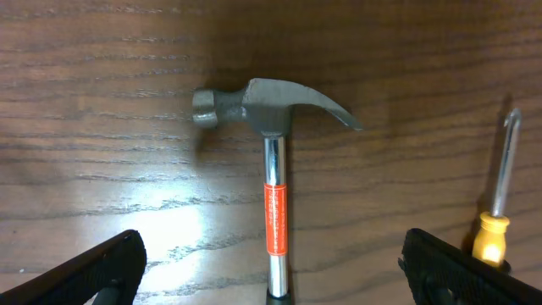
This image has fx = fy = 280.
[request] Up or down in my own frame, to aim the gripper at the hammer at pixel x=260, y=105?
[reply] Up.
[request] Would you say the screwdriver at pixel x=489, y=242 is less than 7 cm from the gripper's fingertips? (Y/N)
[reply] N.
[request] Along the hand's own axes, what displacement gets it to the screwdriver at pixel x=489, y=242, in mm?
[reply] Right by 105 mm; down by 22 mm; forward by 28 mm.
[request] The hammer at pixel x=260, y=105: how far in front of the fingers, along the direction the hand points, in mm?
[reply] Approximately 33 mm.
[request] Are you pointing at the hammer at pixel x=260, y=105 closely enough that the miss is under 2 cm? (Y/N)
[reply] N.
